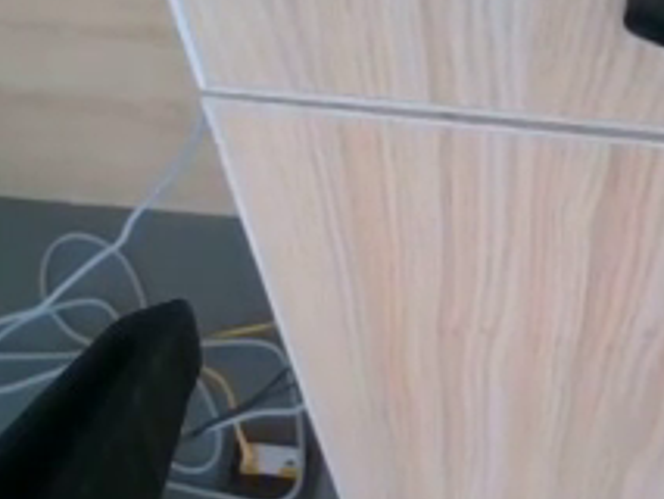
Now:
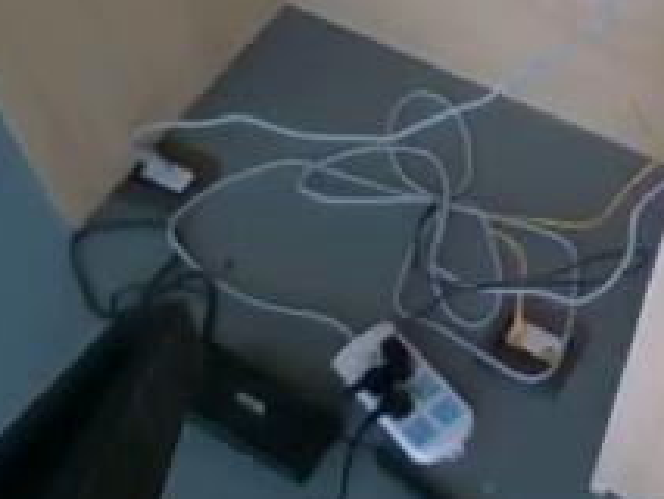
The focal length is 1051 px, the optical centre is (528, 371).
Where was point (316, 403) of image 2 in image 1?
out of view
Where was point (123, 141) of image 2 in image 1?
out of view
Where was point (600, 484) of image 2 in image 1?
out of view
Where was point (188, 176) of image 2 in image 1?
out of view
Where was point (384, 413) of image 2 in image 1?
out of view
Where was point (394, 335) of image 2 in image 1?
out of view
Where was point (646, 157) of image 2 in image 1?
hidden
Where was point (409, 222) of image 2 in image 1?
hidden
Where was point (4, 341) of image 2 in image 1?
out of view
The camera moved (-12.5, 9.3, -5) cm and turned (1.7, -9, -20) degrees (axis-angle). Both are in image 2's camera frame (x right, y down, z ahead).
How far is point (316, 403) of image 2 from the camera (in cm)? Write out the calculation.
Match in image 1: out of view, so can't triangulate
Depth by eye ≈ 111.6 cm
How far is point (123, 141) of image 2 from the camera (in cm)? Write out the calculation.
Match in image 1: out of view, so can't triangulate
Depth by eye ≈ 121.3 cm
